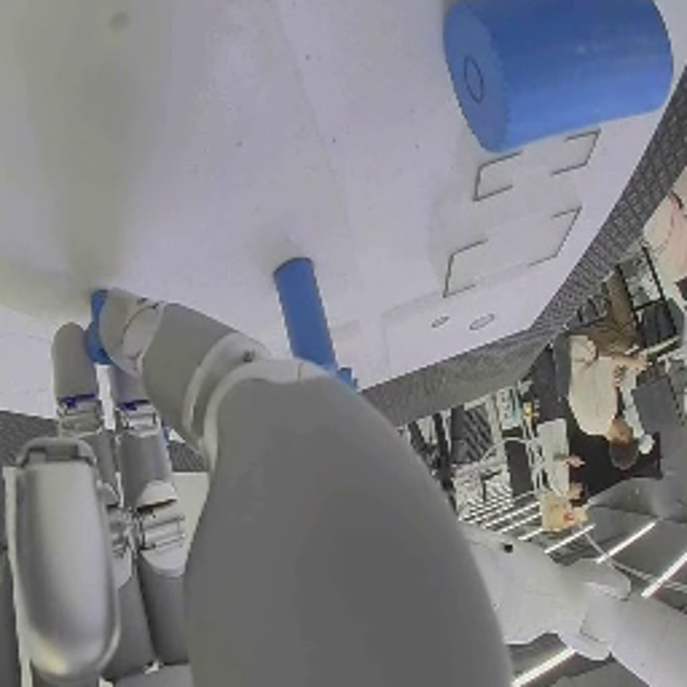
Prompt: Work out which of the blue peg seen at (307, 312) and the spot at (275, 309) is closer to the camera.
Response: That's the blue peg seen at (307, 312).

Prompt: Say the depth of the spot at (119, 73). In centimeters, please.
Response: Estimated at 6.7 cm.

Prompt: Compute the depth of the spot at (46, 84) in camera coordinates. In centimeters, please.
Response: The spot at (46, 84) sits about 5.8 cm away.

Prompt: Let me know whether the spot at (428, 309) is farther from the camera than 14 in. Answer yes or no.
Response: no

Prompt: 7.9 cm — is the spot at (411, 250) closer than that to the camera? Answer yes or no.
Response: no

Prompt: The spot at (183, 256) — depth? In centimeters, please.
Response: Estimated at 12.7 cm.

